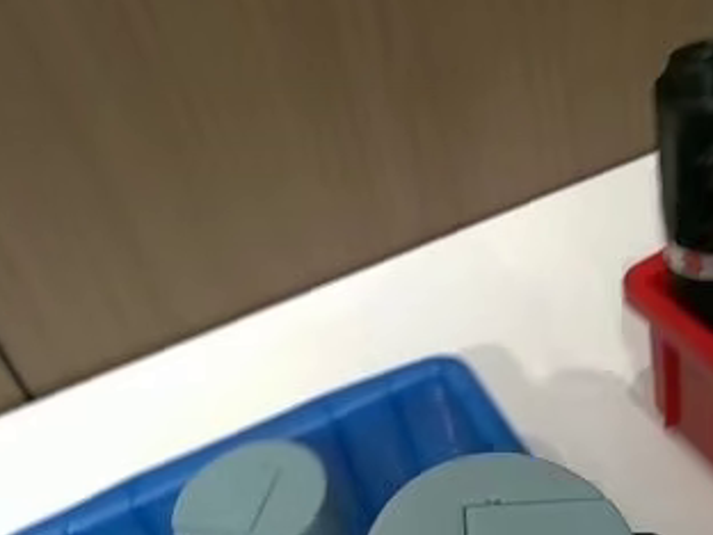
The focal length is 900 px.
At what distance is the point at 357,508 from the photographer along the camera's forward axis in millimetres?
336

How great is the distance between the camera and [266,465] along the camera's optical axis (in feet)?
0.920

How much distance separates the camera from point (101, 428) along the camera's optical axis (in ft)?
1.491

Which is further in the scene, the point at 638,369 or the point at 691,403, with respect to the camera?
the point at 638,369

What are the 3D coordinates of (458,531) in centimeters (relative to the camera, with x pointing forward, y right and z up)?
(16.0, 1.8, -4.7)

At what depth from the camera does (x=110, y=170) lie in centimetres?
45.0

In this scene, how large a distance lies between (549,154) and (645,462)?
22.7 cm

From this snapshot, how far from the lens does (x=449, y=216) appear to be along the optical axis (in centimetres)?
52.5

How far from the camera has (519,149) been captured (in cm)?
52.0

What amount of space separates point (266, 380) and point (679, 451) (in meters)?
0.205

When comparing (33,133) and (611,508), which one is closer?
(611,508)

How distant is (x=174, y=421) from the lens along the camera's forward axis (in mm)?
447

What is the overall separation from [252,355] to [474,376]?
0.617 feet

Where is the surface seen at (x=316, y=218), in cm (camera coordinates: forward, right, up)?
(49.8, -2.1, 2.7)

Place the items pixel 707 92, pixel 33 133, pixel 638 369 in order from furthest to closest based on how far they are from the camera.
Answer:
pixel 33 133 > pixel 638 369 > pixel 707 92

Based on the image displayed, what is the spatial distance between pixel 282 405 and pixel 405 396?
0.130 meters

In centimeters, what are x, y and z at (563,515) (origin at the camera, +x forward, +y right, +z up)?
(15.9, 3.7, -4.5)

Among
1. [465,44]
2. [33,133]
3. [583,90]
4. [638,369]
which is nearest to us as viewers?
[638,369]

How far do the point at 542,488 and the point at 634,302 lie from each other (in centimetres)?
18.8

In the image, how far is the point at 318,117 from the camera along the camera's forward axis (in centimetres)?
47.2

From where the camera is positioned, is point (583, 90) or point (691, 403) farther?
point (583, 90)

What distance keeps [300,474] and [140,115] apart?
232mm

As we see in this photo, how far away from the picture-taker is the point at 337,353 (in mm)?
463
